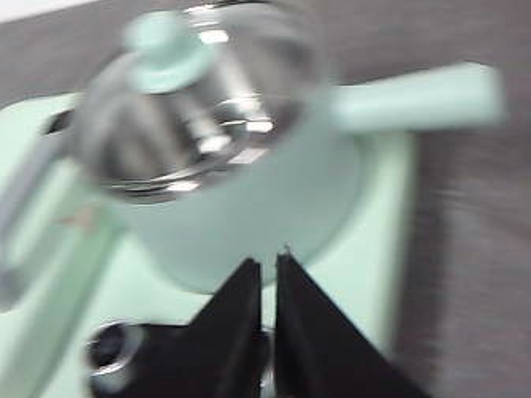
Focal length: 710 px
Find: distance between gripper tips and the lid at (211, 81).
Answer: 0.288 m.
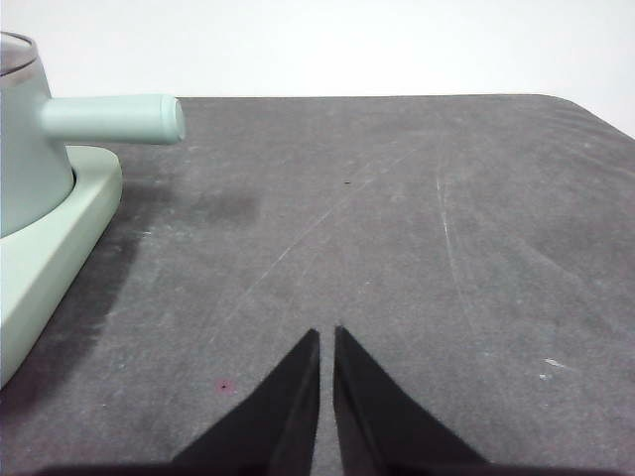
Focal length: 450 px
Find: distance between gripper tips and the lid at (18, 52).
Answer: 0.278 m.
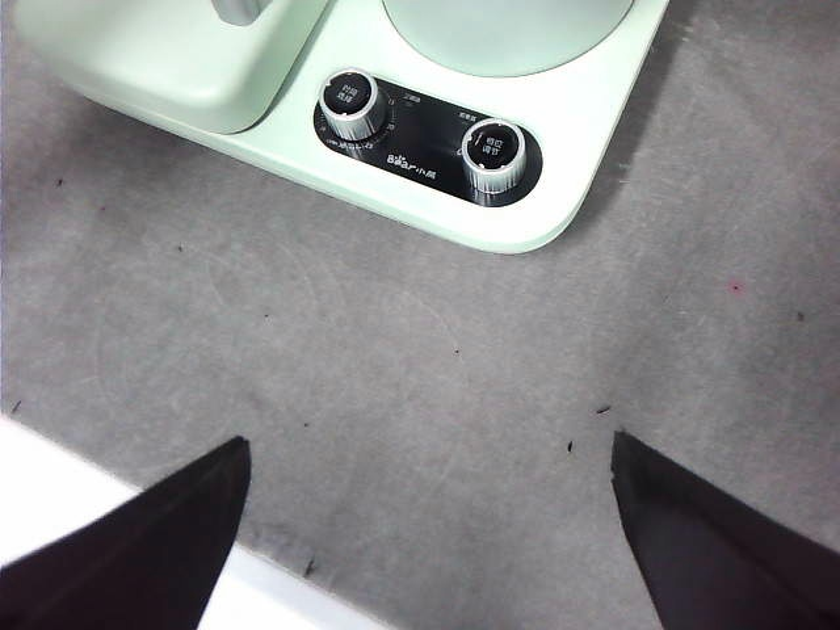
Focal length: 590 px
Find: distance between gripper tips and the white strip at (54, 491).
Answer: 0.346 m.
